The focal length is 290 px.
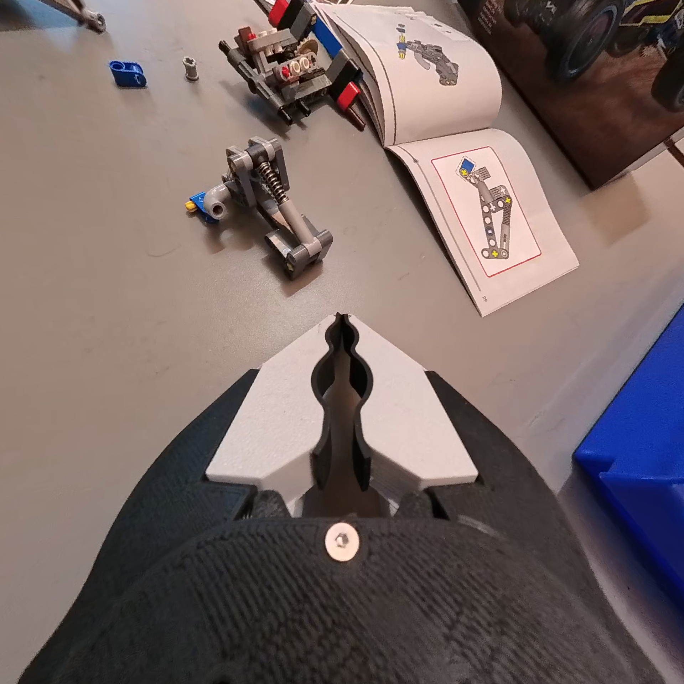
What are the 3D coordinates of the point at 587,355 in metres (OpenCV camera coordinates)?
(0.165, 0.009, 0.194)

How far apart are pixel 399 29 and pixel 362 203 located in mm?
150

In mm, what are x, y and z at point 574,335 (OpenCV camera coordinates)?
(159, -4, 196)

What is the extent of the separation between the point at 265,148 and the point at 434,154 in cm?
12.6

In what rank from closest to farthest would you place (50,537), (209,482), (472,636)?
(472,636) → (209,482) → (50,537)

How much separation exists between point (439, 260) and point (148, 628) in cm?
19.4

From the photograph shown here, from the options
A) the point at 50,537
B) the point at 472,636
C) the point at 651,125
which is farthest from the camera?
the point at 651,125

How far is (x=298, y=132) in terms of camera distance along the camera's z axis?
0.184m

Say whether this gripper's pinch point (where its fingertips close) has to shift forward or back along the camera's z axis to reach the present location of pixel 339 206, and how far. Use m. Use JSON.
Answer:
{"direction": "forward", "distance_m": 0.025}

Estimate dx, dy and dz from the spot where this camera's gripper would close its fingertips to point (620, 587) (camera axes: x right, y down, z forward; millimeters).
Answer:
(150, 147, 2)

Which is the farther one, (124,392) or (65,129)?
(65,129)

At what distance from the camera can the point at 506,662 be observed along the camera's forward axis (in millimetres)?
38

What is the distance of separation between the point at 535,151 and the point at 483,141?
6.5 centimetres

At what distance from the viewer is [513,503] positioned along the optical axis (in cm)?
5.9

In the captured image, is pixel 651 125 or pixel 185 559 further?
pixel 651 125

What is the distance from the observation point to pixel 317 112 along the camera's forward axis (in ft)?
0.631

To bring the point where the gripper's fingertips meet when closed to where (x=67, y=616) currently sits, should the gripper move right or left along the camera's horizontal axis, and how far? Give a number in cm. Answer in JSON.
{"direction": "left", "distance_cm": 4.3}

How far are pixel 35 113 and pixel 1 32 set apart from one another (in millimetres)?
55

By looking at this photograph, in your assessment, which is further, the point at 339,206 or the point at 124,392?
the point at 339,206

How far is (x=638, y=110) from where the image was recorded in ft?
0.659

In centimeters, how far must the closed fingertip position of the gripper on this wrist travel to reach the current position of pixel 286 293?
3.2

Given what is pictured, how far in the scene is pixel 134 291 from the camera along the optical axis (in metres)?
0.135

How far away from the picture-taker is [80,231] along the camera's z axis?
136 millimetres

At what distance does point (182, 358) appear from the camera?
13.2 centimetres

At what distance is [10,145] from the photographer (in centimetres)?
13.8

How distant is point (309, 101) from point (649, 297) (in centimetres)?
29.3

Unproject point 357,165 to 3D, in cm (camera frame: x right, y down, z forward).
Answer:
(1.0, -11.6, 18.9)
